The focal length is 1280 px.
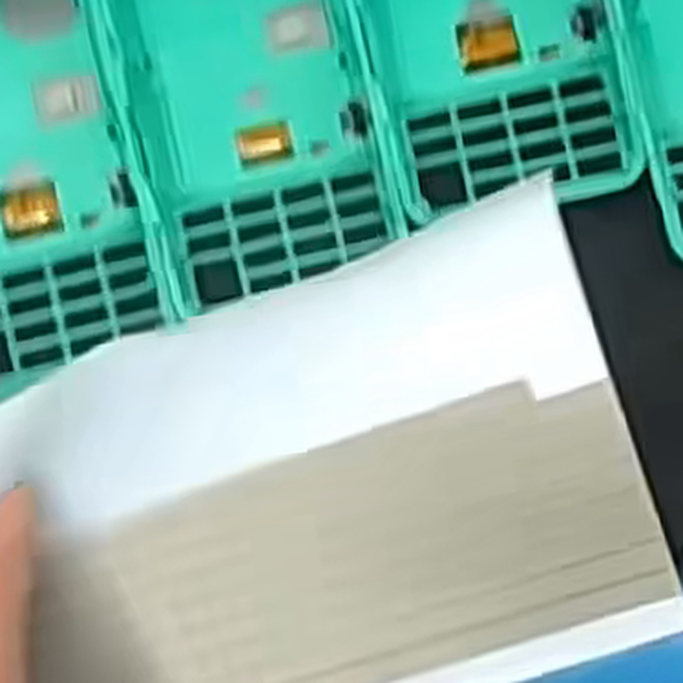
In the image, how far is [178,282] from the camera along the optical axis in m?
0.385

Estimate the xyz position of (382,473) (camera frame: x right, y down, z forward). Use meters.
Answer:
(0.013, 0.040, 0.390)

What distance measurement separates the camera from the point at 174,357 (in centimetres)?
37.2

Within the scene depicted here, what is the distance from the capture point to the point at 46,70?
0.402 metres

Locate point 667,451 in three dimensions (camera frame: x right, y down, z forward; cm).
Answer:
(9.5, 3.2, 37.3)

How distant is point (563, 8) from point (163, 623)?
0.734ft

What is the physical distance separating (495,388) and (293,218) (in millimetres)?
82

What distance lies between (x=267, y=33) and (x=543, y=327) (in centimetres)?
12.7

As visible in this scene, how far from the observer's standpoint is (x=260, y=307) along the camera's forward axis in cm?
37.4

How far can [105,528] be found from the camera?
0.379 meters

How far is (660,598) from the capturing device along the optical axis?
376mm

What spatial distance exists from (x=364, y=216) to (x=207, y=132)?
56 mm

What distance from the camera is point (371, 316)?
1.238 ft

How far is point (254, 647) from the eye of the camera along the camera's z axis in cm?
39.1

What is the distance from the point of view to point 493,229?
1.216ft

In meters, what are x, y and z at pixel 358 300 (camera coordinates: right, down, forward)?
(0.005, -0.012, 0.376)

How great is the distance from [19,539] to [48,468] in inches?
0.87

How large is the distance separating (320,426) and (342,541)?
0.037 meters
